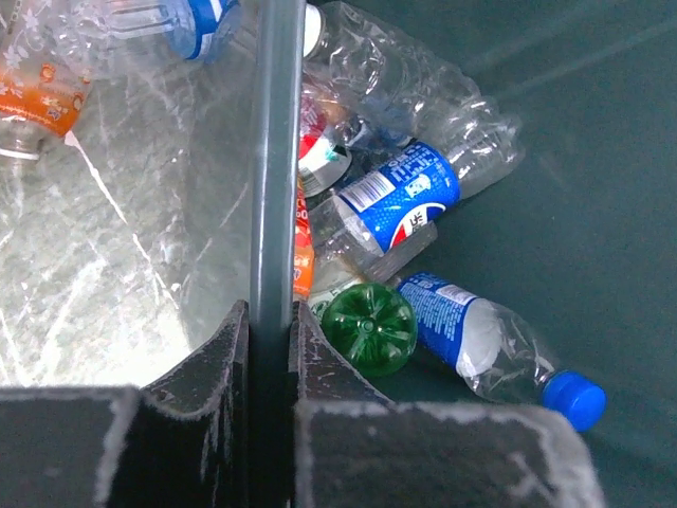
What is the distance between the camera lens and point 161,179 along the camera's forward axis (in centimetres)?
42.1

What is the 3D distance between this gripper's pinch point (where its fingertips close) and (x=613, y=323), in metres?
0.246

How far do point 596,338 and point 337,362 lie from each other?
273mm

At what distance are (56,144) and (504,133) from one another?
1.225 ft

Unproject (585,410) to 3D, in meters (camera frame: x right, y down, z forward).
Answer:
(0.126, 0.080, 0.245)

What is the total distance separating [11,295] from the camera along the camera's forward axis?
36.5 centimetres

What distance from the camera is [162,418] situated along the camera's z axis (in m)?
0.037

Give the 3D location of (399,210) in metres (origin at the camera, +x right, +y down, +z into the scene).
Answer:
(0.046, -0.034, 0.357)

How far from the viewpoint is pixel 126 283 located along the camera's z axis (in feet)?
1.341

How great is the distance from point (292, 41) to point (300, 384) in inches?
3.44

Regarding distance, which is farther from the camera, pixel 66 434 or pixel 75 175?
pixel 75 175

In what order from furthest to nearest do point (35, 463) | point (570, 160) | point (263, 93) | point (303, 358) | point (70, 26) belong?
point (70, 26), point (570, 160), point (263, 93), point (303, 358), point (35, 463)

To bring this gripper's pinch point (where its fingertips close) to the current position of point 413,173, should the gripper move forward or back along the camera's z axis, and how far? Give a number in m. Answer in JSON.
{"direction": "forward", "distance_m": 0.215}

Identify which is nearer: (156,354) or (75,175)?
(75,175)

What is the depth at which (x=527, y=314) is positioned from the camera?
0.342 meters

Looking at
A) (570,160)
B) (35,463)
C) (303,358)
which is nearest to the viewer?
(35,463)

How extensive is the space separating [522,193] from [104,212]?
0.353 meters

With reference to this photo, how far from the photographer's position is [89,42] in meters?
0.392

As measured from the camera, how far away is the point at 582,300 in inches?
12.46

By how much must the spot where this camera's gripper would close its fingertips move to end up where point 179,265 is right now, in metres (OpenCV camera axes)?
(-0.135, -0.008, 0.283)

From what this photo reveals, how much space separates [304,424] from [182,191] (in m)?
0.431

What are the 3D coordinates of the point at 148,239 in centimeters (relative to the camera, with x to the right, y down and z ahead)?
(-18.0, -1.4, 41.7)

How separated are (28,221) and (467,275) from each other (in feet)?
1.235

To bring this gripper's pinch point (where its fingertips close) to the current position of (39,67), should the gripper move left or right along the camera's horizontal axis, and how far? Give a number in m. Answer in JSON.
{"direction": "left", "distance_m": 0.215}

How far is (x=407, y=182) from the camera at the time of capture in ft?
1.183

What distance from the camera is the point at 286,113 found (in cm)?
11.9
